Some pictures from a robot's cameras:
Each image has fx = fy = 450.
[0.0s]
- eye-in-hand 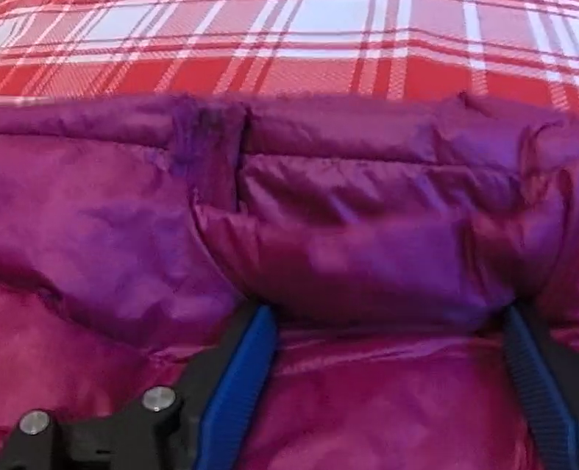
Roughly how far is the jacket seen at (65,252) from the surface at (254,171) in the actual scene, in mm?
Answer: 60
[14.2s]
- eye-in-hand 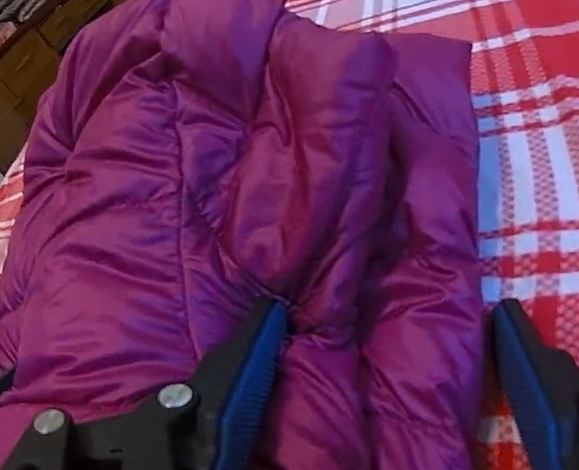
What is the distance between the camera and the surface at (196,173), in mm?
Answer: 121
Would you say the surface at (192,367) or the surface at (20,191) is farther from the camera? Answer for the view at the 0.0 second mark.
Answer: surface at (20,191)
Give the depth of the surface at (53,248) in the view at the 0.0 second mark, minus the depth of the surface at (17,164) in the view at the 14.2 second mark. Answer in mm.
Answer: -439
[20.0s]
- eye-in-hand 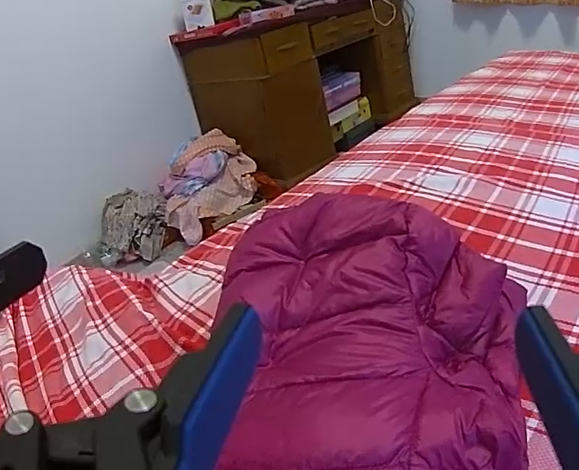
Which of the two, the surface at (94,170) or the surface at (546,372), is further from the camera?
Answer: surface at (94,170)
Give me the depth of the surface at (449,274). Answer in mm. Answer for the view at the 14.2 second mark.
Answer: 107
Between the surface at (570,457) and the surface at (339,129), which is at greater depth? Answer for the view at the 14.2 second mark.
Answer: surface at (339,129)
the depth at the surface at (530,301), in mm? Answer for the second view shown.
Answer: 105
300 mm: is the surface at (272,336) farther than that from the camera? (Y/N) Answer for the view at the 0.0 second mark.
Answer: N.
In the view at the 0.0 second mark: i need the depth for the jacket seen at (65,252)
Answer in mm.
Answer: 117
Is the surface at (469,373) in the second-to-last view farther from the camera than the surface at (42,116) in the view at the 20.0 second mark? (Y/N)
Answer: N.
